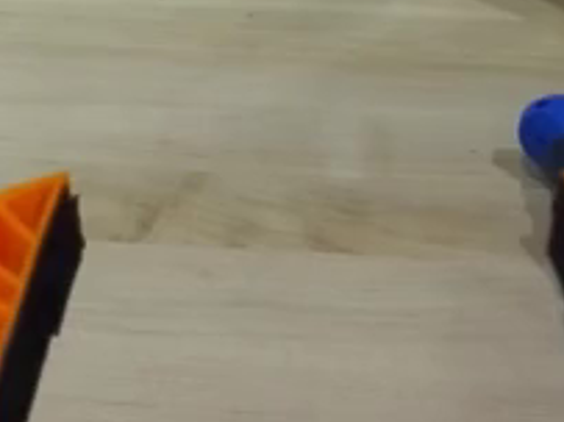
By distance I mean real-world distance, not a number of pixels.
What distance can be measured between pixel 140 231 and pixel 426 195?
0.12 m

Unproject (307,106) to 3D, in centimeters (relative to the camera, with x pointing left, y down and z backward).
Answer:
(-1.2, -5.0, -48.0)

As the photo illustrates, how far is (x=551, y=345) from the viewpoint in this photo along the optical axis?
14.56 inches

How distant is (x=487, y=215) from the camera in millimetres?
422

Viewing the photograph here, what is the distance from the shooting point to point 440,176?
440 millimetres

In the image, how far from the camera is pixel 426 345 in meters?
0.37

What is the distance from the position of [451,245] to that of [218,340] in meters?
0.10

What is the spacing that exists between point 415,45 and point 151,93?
13.8cm

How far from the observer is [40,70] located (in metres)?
0.50

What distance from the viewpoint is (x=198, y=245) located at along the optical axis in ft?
1.35

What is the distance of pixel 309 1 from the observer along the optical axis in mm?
553

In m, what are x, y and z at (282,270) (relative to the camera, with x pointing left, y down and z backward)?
(0.000, 0.023, -0.400)

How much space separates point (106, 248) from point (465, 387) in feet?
0.49

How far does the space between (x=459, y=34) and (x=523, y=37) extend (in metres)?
0.03

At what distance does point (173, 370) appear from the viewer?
0.36m

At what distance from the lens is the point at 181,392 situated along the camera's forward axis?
1.172ft

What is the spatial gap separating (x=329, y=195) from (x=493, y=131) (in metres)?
0.09

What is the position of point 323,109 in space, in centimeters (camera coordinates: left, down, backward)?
(-2.0, -4.8, -47.8)
